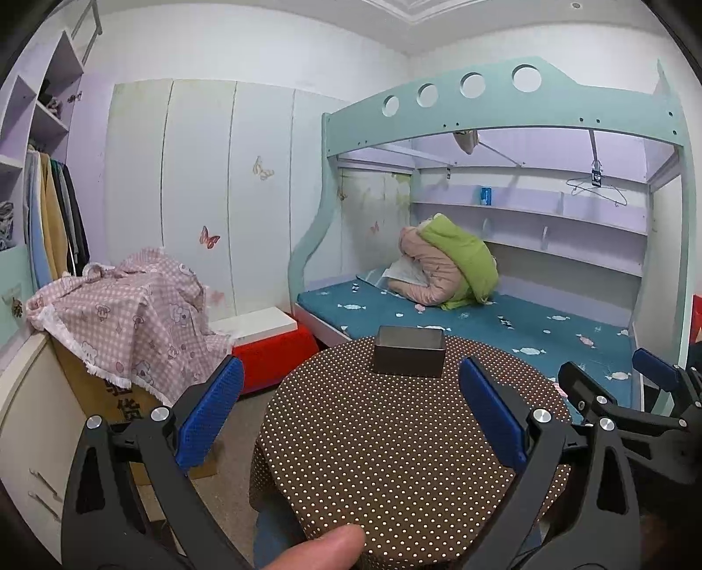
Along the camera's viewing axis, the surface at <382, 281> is 188.9 cm out.
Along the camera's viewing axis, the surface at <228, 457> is 94.1 cm out.
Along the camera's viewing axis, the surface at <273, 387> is 145.5 cm out.
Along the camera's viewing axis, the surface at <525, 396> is 40.8 cm out.
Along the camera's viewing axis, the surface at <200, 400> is 7.5 cm out.
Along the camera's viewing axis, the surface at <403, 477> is 28.7 cm out.
